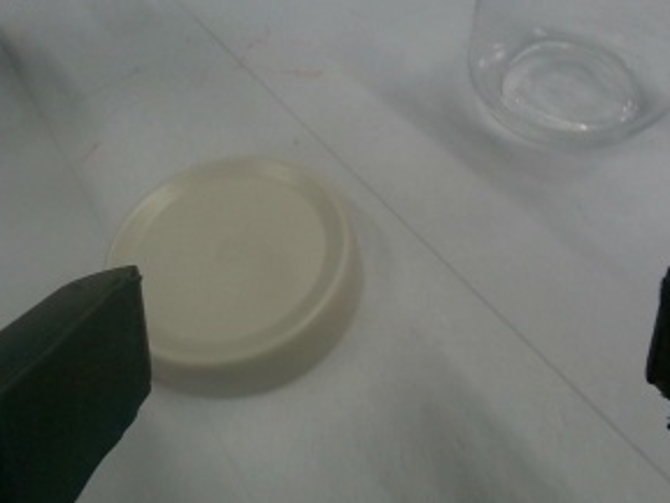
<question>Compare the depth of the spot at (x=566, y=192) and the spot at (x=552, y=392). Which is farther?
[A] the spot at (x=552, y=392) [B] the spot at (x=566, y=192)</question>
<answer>B</answer>
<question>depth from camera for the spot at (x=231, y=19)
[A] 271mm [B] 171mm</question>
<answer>A</answer>
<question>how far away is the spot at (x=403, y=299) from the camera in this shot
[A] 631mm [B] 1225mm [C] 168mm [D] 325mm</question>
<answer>C</answer>
